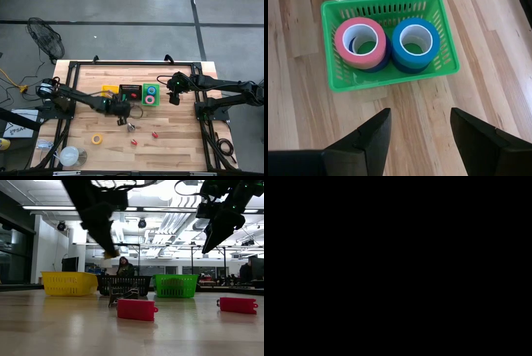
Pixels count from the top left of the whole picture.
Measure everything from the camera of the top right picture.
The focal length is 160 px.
1. how far is the hand from the green bin at column 340, row 81 at the finger tips
[mm] Number only.
124
